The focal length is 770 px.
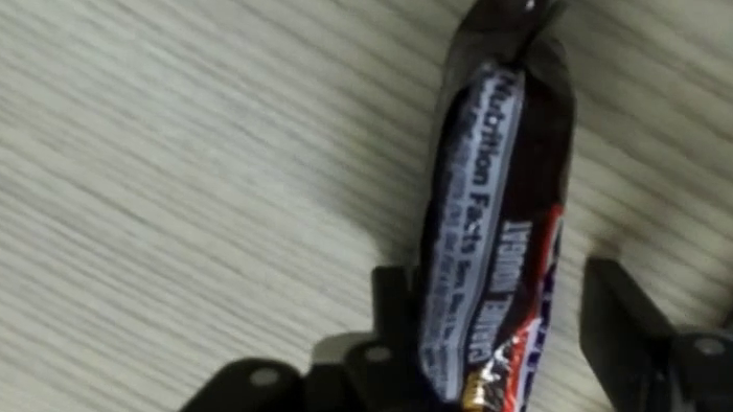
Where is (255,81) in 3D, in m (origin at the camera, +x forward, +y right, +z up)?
(0.159, -0.023, 0.026)

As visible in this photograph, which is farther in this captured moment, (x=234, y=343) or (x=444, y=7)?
(x=234, y=343)

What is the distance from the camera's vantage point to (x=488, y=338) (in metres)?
0.147

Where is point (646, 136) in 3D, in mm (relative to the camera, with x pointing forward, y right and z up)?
(155, 56, 14)

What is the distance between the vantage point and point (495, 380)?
0.497 feet

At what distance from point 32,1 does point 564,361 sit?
0.461 feet

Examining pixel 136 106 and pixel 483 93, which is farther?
pixel 136 106

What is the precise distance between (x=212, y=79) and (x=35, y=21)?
3.8 cm

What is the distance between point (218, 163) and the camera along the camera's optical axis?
168 mm

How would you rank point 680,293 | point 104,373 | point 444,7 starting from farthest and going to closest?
point 104,373 > point 680,293 > point 444,7

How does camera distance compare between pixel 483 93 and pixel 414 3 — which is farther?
pixel 414 3

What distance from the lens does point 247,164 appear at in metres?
0.167

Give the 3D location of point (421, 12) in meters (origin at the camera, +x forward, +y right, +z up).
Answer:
(0.150, 0.011, 0.037)

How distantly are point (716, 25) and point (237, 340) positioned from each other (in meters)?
0.125

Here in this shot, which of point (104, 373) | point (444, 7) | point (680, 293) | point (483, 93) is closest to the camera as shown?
point (483, 93)

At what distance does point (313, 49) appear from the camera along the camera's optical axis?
15.5 cm

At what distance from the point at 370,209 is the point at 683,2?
73 millimetres

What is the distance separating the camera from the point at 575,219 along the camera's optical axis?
0.540 ft

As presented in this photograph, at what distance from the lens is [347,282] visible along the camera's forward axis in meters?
0.177

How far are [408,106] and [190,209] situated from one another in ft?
0.181

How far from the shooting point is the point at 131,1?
0.509ft

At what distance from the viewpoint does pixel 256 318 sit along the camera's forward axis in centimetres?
18.4

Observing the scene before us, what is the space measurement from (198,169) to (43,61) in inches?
1.53
